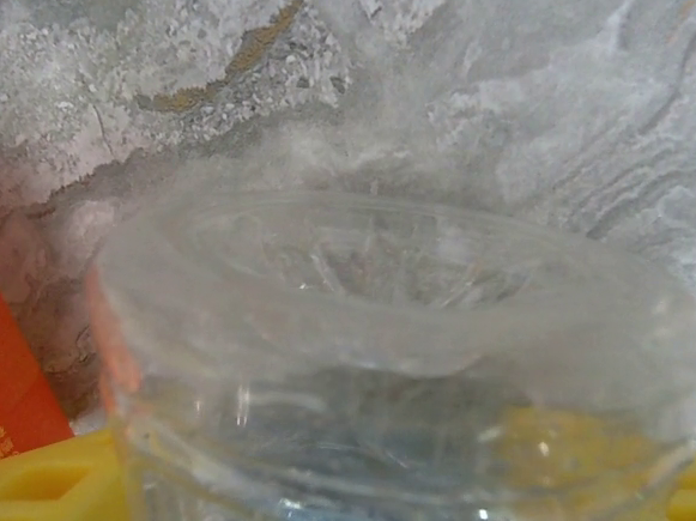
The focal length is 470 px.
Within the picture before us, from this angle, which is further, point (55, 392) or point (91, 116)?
point (55, 392)

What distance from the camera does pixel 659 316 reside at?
9.5 centimetres

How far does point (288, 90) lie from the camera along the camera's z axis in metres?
0.086

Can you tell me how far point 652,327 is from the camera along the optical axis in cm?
9.7

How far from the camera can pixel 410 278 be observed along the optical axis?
0.323ft

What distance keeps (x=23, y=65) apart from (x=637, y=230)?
12.6 cm

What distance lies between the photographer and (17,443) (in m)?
0.091

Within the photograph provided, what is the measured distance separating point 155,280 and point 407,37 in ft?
0.257

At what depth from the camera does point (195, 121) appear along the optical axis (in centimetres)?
9.2

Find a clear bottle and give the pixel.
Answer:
(398, 364)

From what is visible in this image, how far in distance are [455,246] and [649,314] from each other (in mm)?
44

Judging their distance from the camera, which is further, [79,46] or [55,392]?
[55,392]

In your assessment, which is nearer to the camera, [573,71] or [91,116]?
[573,71]

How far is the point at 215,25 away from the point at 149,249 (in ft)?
0.179

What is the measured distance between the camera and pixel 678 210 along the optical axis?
0.076 metres

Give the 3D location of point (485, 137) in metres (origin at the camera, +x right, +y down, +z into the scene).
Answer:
(0.024, -0.021, 0.080)

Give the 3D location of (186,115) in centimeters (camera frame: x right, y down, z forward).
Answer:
(-3.2, -2.9, 9.2)

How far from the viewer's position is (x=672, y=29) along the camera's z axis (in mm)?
70
